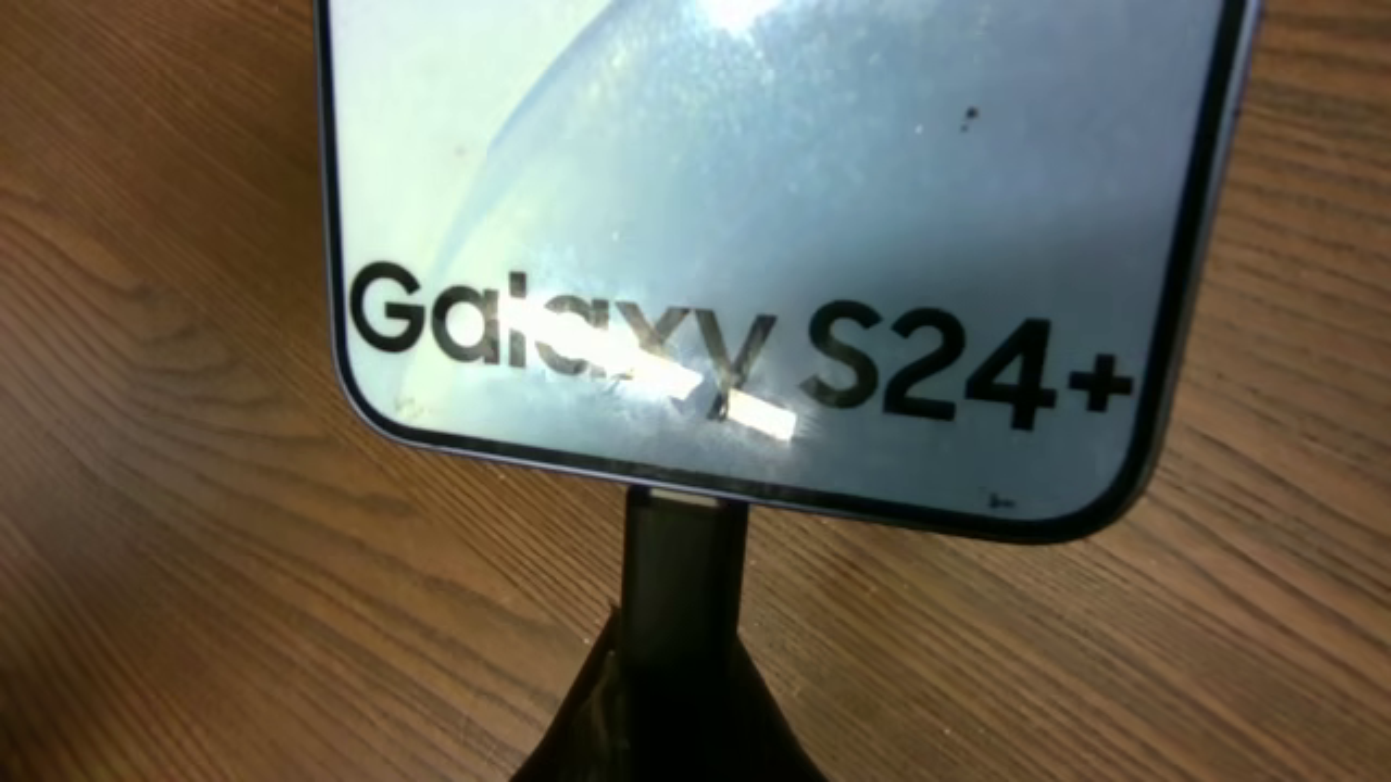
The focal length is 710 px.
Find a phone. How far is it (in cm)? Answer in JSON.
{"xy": [766, 246], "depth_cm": 5.8}
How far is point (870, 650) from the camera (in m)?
0.205
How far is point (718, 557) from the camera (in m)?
0.069
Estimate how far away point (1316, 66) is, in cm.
20.1
